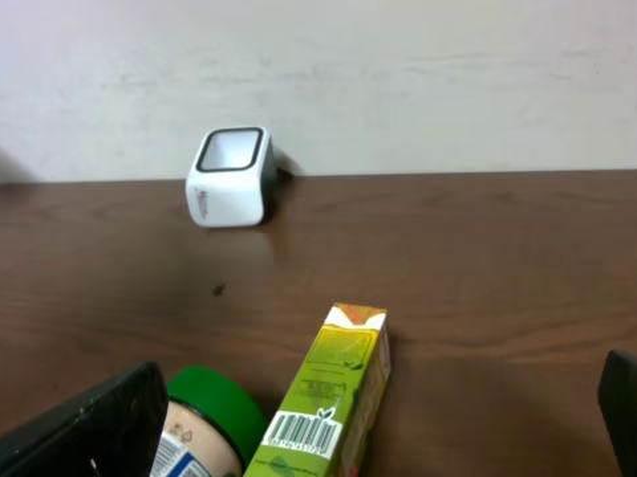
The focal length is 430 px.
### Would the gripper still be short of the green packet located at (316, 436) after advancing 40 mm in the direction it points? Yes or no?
Yes.

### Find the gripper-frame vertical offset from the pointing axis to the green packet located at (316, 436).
Down by 99 mm.

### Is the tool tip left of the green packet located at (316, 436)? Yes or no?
No.

